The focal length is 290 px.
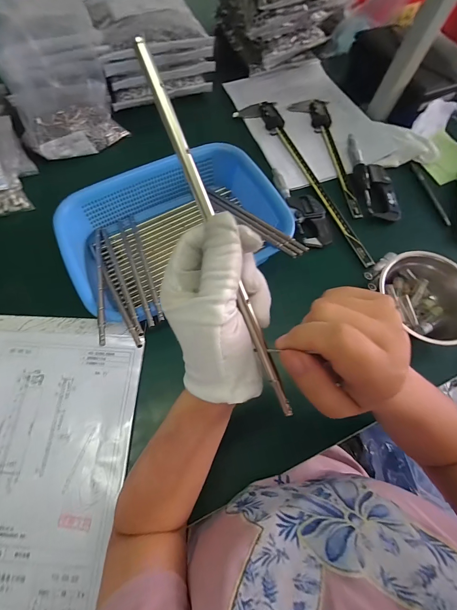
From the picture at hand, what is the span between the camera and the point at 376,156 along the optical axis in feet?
1.659

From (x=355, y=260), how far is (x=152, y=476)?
0.393m

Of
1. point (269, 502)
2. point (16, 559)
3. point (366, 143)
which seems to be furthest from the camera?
point (366, 143)

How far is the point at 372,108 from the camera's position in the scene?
0.535 m

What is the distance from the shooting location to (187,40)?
47.4cm

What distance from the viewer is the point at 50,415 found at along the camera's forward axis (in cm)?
34.4

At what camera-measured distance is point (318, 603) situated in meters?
0.182

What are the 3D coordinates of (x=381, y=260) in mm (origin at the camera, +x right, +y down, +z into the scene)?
(227, -67, 447)

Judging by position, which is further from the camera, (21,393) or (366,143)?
(366,143)

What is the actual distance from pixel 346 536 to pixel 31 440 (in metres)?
0.335

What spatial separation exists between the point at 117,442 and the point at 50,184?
0.416 metres

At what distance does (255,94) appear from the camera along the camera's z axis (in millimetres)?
572

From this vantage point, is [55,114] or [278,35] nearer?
[55,114]

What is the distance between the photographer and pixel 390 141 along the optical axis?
1.665 feet

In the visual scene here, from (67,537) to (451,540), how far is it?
13.33 inches

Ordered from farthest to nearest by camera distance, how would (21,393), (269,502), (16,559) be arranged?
1. (21,393)
2. (16,559)
3. (269,502)

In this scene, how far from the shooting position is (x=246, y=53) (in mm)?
574

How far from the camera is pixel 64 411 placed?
1.143 feet

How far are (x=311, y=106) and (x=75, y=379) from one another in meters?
0.611

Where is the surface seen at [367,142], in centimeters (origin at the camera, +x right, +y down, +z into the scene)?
(24.0, -28.4, 51.5)

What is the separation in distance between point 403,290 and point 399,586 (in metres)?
0.345

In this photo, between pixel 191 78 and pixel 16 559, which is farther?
pixel 191 78

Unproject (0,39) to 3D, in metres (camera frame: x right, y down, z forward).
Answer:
(-0.293, -0.340, 0.356)
